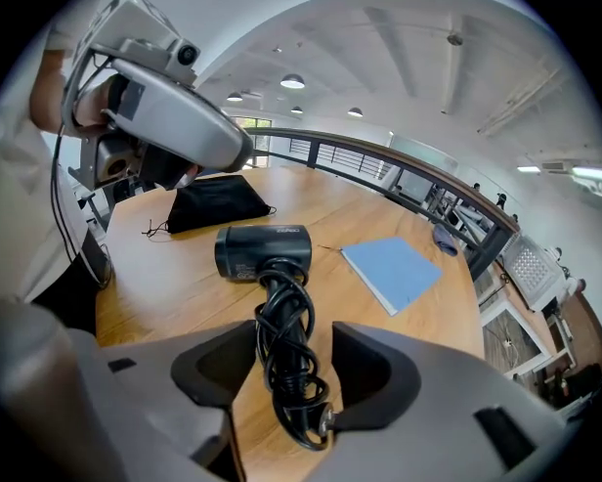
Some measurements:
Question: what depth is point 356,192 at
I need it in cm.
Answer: Looks like 63.4 centimetres.

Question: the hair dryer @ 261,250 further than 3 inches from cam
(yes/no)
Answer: Yes.

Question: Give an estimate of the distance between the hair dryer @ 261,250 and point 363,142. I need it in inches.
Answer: approx 36.2 inches

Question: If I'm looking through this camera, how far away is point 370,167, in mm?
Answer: Close to 5044 millimetres.

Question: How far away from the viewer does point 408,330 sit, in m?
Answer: It's about 0.163 metres away.

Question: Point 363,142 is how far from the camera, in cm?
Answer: 74.0 centimetres or so.

